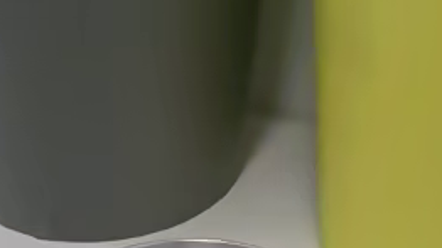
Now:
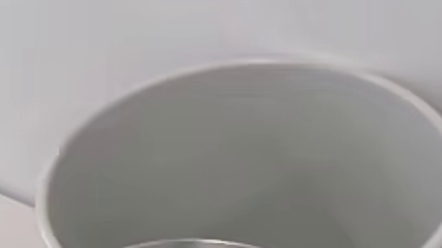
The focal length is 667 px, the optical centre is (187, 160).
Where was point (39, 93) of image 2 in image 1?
out of view
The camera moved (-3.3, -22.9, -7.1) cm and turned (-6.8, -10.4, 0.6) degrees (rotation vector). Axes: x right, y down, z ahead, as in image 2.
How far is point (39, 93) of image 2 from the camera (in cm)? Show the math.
Match in image 1: out of view, so can't triangulate
Depth ≈ 58.2 cm
